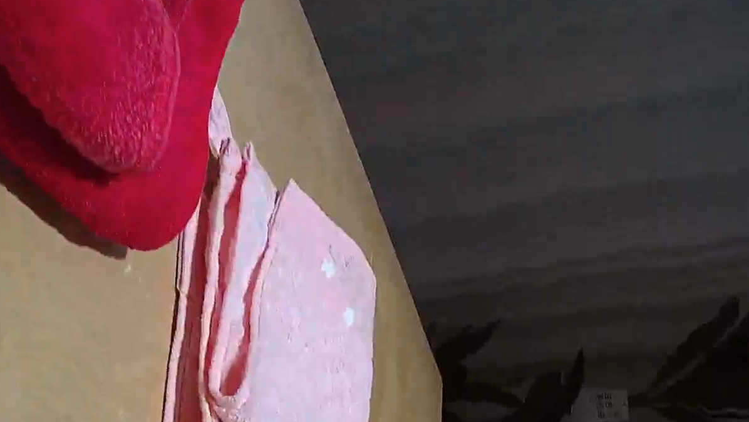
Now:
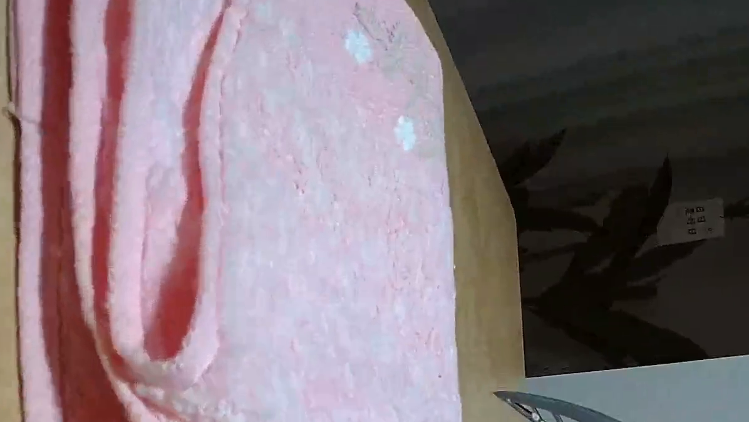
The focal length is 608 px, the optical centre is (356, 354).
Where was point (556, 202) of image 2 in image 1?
[488, 379]
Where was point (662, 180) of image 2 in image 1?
[575, 370]
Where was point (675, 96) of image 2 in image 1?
[593, 302]
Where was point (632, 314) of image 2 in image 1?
out of view
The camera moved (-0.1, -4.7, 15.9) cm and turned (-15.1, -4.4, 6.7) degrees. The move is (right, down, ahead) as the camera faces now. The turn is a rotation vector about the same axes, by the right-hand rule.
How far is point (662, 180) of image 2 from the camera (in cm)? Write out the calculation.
In image 1: (575, 370)
Lens distortion: too large to triangulate
Depth: about 108.9 cm
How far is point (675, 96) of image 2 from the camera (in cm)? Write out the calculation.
In image 1: (593, 302)
Lens distortion: too large to triangulate
Depth: about 115.8 cm
